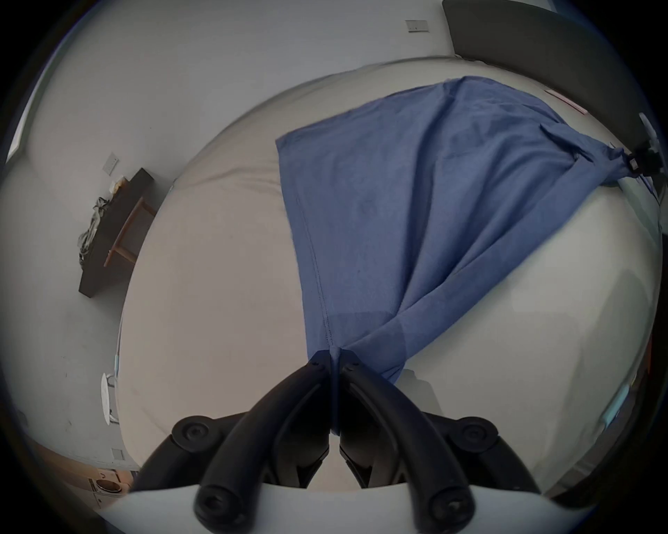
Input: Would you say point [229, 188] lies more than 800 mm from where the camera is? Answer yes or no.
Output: No.
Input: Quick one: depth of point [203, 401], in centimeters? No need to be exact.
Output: 16 cm.
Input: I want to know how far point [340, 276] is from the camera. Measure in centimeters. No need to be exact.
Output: 16 cm.
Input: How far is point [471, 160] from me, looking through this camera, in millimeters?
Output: 167 mm.
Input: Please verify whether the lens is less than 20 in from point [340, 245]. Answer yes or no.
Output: Yes.
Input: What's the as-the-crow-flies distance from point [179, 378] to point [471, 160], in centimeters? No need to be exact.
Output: 45 cm.
